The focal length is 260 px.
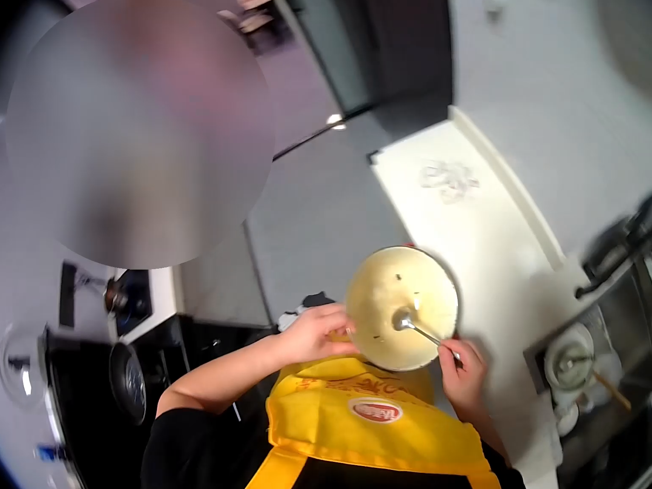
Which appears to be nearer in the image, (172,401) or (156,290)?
(172,401)

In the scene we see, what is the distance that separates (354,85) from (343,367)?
1.74 m

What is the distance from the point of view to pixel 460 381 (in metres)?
0.31

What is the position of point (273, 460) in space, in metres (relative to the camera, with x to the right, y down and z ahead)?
(-0.048, 0.174, 0.156)

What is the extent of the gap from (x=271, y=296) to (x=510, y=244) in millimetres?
1410

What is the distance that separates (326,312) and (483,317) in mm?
326

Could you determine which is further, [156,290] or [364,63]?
[364,63]

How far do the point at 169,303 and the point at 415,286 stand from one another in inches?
35.02

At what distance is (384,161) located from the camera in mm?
621

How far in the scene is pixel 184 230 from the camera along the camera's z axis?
1.10 m

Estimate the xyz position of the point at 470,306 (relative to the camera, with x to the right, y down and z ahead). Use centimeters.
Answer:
(28.7, 12.4, 45.7)

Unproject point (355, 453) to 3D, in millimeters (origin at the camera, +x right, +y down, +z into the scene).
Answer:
(23, 193, 184)

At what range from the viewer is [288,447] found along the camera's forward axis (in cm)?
17.8

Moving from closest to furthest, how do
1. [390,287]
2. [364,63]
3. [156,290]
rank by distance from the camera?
[390,287], [156,290], [364,63]

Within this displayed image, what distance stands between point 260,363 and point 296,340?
7.0 cm

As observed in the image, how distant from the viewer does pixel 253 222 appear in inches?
69.01

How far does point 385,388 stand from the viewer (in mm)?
339

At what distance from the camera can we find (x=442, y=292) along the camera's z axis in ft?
1.41

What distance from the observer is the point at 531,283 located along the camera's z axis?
418 mm

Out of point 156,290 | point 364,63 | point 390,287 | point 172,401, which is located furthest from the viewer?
point 364,63

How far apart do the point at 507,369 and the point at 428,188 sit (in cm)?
43.0

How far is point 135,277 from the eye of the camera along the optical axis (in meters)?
0.92
